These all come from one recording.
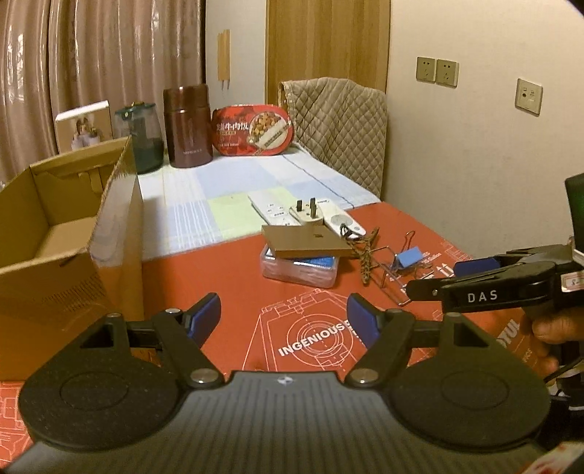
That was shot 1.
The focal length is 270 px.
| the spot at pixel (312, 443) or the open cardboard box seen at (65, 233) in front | The spot at pixel (312, 443) |
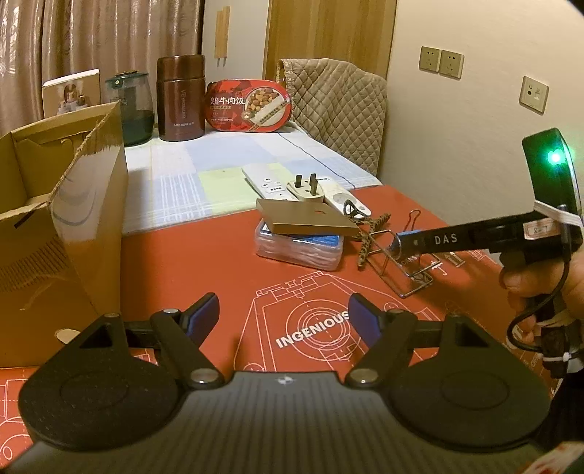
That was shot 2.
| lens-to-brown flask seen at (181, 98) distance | 50.1 cm |
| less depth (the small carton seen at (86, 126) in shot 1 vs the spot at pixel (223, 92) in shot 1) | The small carton seen at (86, 126) in shot 1 |
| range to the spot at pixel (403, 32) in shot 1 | 73.5 cm |
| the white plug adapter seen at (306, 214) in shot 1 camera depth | 39.4 cm |
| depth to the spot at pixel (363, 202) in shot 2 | 38.6 cm |
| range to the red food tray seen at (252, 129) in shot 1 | 64.3 cm |
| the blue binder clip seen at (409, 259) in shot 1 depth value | 30.0 cm |
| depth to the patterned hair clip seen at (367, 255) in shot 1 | 33.1 cm |
